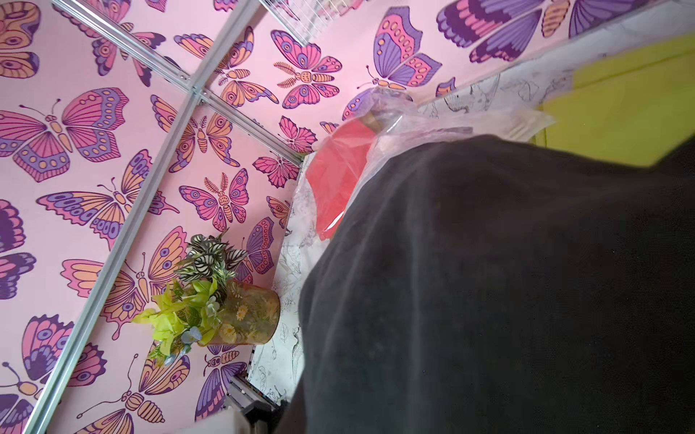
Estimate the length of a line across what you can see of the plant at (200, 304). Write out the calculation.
Physical size ≈ 15.9 cm
Opposite edges: (169, 282), (220, 319)
Size in pixels = √((220 - 169)² + (319 - 282)²) = 63 px
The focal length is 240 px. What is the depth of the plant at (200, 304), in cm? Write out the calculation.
Depth = focal length · physical size / size in pixels = 240 · 15.9 / 63 = 60.6 cm
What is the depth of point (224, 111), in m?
0.784
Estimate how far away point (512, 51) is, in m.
0.485
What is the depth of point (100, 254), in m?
0.562
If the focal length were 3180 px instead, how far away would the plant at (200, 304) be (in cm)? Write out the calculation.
Depth = focal length · physical size / size in pixels = 3180 · 15.9 / 63 = 802.6 cm
